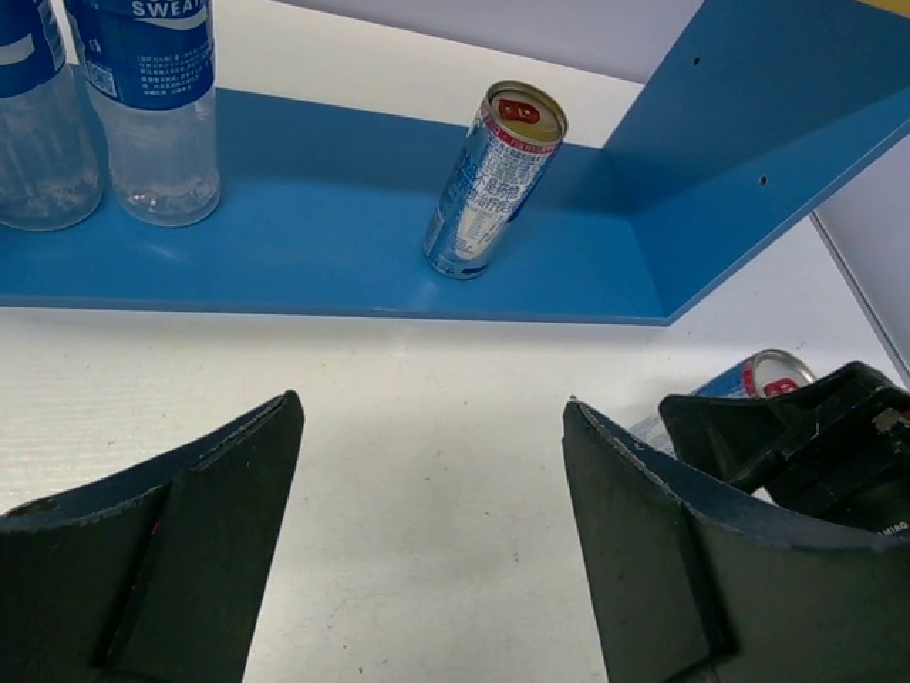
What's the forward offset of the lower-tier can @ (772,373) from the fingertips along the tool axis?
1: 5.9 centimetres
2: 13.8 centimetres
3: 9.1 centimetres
3
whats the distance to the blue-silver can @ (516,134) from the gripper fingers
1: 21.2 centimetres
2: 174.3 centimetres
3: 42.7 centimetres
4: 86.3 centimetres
1
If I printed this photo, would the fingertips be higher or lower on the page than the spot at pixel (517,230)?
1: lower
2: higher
1
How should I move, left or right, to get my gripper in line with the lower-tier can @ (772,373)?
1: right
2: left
1
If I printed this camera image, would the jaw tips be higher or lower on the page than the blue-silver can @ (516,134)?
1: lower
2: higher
1
